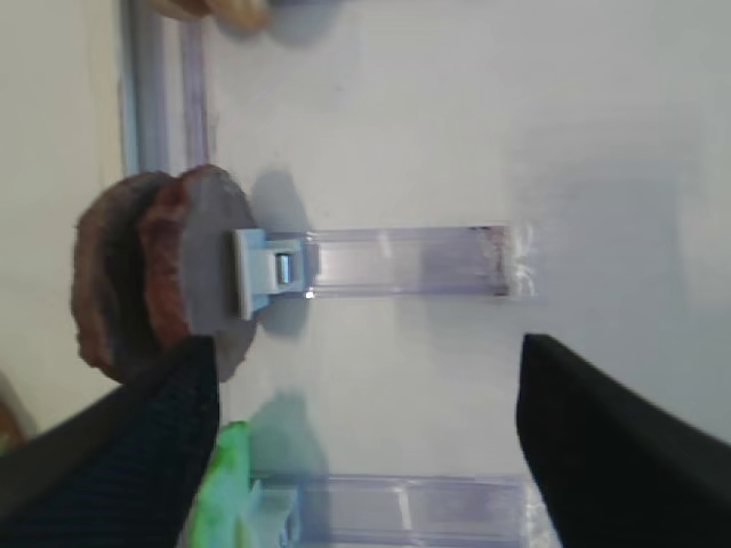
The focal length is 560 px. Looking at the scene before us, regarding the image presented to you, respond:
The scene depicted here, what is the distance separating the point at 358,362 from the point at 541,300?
9.6 cm

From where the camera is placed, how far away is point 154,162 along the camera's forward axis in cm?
29.4

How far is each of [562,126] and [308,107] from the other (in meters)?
0.12

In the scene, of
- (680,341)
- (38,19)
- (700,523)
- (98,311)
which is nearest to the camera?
(700,523)

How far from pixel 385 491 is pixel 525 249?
0.464 ft

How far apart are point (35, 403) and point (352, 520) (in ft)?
0.60

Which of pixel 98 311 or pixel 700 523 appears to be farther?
pixel 98 311

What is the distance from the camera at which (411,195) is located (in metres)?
0.28

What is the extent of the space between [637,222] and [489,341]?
0.09m

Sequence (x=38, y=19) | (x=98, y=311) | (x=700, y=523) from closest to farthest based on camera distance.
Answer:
(x=700, y=523) < (x=98, y=311) < (x=38, y=19)

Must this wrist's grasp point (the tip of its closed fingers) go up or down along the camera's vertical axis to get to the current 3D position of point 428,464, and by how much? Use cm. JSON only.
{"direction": "down", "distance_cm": 7.9}

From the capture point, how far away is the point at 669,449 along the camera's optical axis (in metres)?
0.07

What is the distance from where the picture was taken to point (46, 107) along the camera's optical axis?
300 millimetres

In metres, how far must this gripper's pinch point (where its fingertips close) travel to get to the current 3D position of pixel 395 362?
0.16

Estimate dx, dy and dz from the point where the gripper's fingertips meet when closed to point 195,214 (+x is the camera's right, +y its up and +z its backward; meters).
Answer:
(-0.065, 0.041, -0.088)

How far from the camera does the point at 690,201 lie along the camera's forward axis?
0.857 ft

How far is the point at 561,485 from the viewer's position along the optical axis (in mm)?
100

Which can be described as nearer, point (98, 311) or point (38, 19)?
point (98, 311)

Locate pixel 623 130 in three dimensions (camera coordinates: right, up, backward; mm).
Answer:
(119, 59, -264)

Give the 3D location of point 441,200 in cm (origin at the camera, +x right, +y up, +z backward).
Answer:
(3.6, 2.8, -27.5)

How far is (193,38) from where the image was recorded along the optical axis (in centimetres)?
28.7

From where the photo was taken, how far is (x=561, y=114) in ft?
0.88

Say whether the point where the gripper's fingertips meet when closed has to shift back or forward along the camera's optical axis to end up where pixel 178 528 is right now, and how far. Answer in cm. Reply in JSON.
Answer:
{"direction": "back", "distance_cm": 2.1}

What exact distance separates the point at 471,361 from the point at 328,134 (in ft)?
0.44

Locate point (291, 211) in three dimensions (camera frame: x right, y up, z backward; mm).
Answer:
(-39, 23, -285)

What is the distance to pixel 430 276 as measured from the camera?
0.912 ft

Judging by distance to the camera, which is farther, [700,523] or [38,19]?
[38,19]
